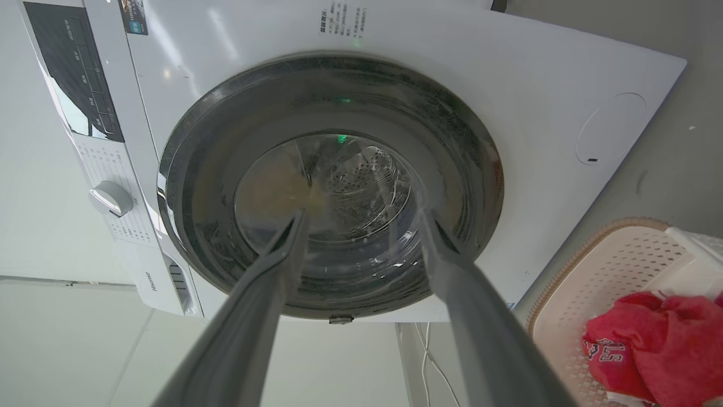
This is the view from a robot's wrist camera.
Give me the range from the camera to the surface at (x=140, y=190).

Its depth is about 42.5 centimeters.

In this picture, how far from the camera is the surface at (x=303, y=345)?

131.1 centimeters from the camera.

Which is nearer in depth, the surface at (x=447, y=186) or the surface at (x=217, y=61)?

the surface at (x=217, y=61)

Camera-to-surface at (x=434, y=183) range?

Close to 39.8 centimeters.

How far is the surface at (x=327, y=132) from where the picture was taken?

Its depth is about 34.7 centimeters.

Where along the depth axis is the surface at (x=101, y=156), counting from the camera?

It's 40.4 centimeters away.

